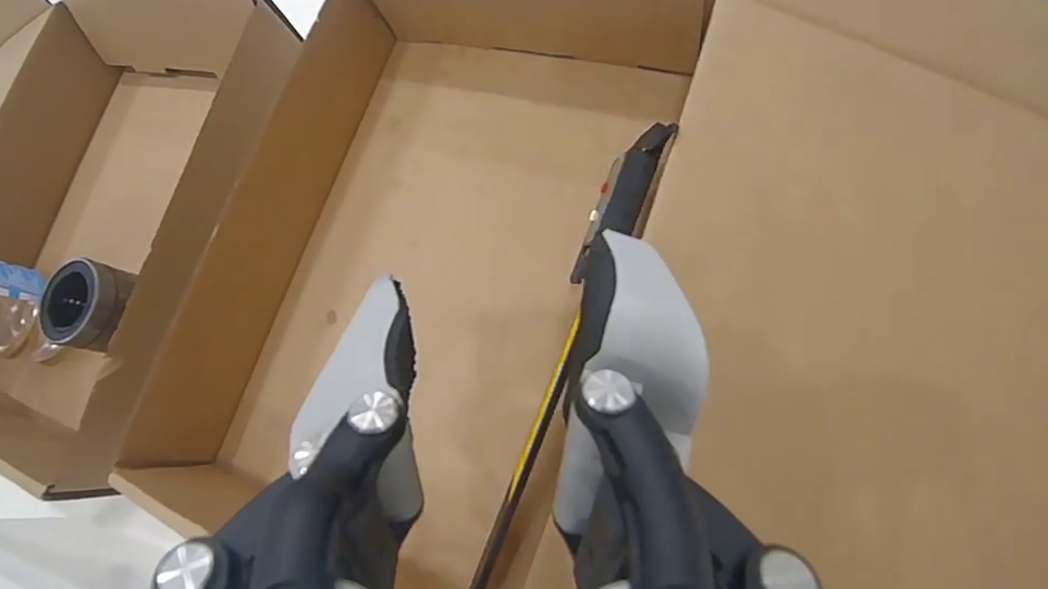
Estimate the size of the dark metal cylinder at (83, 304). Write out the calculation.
Actual size ≈ 4.9 cm
Edges: (69, 346), (98, 261)
Size in the image = √((98 - 69)² + (346 - 261)²) = 90 px
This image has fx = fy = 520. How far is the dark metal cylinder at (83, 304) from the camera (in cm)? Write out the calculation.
Depth = focal length × actual size / size in the image = 520 × 4.9 / 90 = 28.3 cm
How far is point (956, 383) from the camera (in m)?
0.194
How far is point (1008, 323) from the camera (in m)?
0.198
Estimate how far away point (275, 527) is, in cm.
7.1
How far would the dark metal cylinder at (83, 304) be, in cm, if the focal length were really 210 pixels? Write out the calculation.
Depth = focal length × actual size / size in the image = 210 × 4.9 / 90 = 11.4 cm
